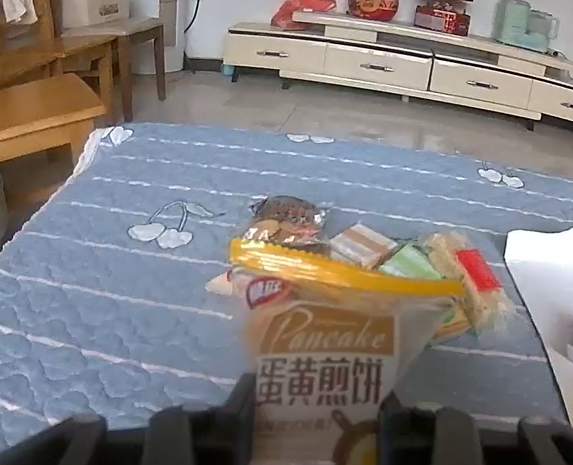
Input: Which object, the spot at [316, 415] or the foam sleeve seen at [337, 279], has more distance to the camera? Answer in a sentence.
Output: I'd need a view that shows the foam sleeve, and this one doesn't.
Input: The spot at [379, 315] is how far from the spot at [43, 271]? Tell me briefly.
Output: ~14.5 inches
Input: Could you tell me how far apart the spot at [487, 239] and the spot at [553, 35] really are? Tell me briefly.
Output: approx 100.8 inches
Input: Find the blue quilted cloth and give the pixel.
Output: [84, 282]
